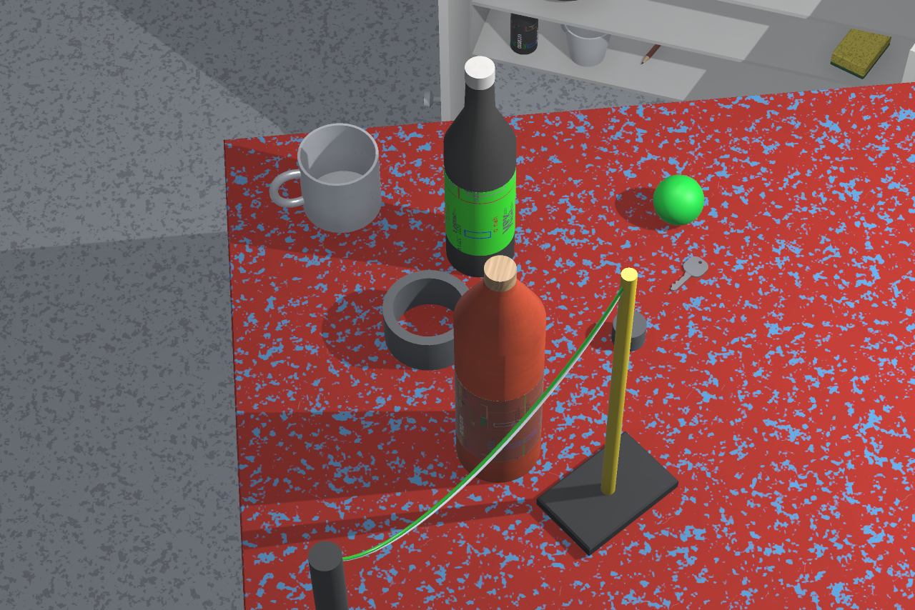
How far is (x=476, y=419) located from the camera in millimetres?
1977

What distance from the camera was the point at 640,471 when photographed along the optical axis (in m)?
2.05

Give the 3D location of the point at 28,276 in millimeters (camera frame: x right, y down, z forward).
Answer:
(-717, -48, 3361)

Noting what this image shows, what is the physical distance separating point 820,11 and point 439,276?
54.57 inches

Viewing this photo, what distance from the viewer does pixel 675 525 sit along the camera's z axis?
2.03 metres

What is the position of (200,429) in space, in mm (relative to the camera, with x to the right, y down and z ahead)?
(-407, 197, 3183)

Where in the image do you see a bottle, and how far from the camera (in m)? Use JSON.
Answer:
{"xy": [498, 372], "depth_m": 1.897}

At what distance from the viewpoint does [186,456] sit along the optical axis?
3154mm

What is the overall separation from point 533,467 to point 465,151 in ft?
1.09

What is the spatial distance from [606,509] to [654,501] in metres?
0.05

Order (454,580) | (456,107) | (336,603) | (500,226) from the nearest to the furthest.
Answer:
1. (336,603)
2. (454,580)
3. (500,226)
4. (456,107)

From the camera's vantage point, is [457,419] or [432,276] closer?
[457,419]

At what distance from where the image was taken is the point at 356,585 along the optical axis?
199.8 cm

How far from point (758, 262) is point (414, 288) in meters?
0.38

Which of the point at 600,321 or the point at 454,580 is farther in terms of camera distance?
the point at 454,580

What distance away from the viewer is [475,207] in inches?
83.26

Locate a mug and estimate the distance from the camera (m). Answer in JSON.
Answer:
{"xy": [335, 178], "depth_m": 2.294}

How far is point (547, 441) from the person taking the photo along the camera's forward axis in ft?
6.87

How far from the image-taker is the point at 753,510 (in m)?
2.04
